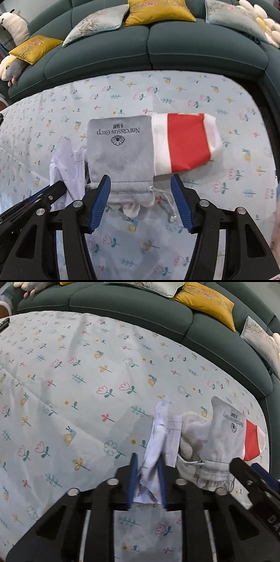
the crumpled paper located at (157,441) depth from viewpoint	0.11 m
closer to viewer the flowered tablecloth located at (60,385) vs pixel (183,389)	the flowered tablecloth located at (60,385)
pixel (99,479) depth (from camera)	0.13 m
line length the crumpled paper located at (157,441) to pixel (138,402)	0.08 m
pixel (138,402) distance from viewpoint	0.17 m
pixel (114,388) camera depth	0.17 m
measured depth of pixel (122,445)	0.15 m
